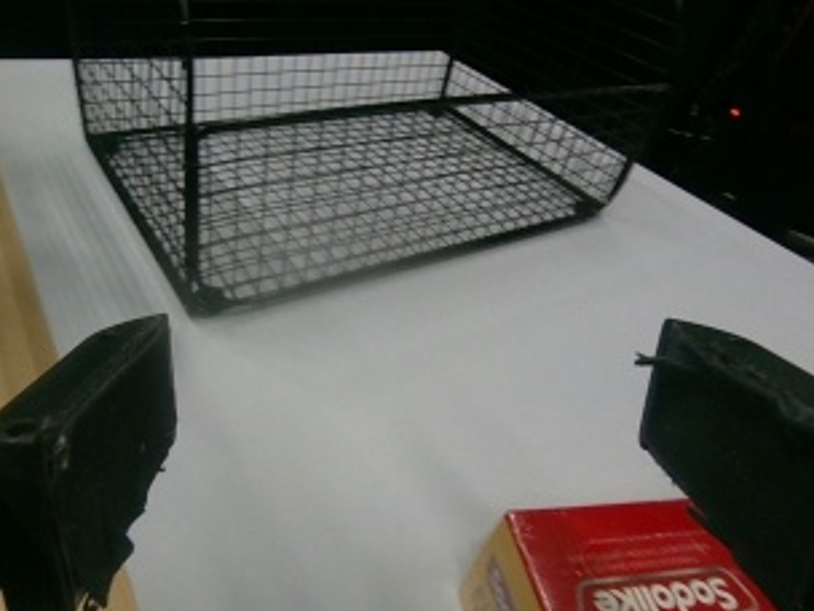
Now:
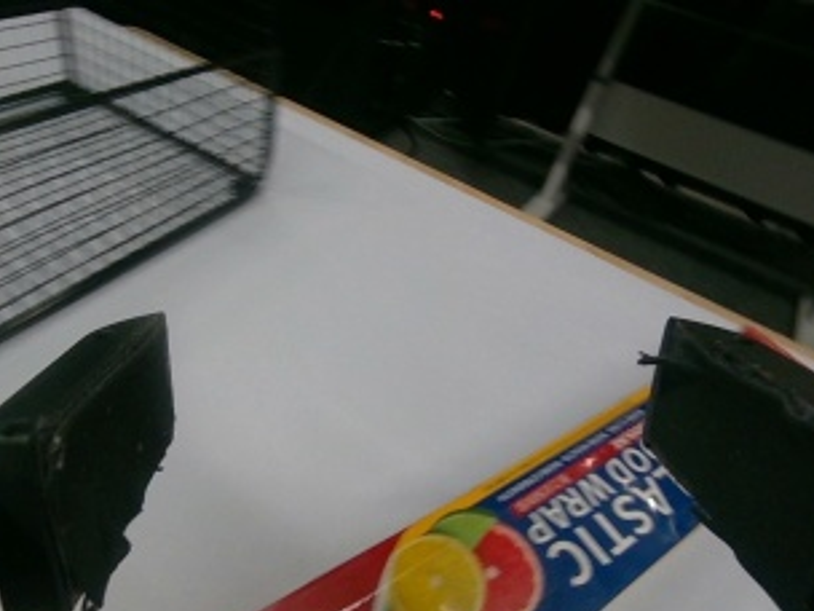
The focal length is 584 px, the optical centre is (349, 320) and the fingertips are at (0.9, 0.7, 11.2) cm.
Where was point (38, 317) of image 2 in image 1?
[393, 270]
